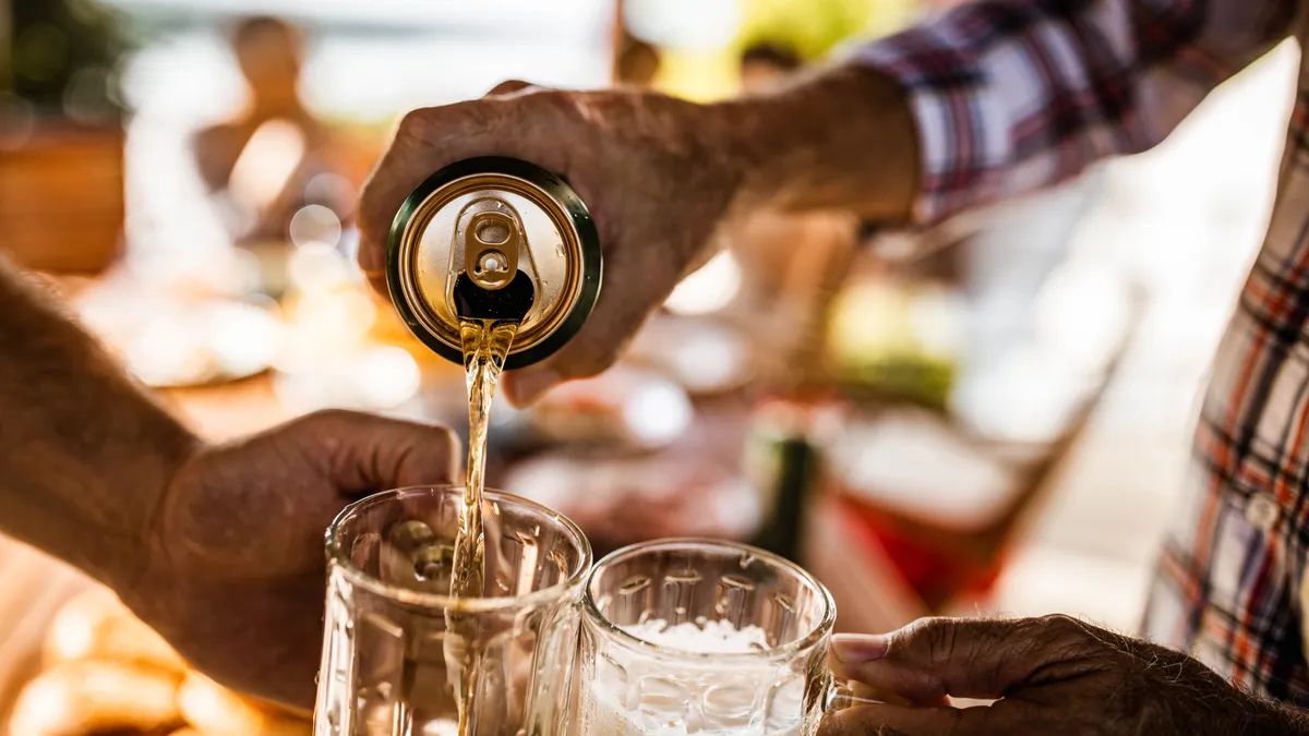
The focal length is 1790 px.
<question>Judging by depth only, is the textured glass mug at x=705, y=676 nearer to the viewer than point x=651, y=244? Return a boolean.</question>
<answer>True</answer>
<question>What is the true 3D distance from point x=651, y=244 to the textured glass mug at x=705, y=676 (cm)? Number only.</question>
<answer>19.6</answer>
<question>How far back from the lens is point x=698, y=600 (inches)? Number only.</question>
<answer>24.5</answer>
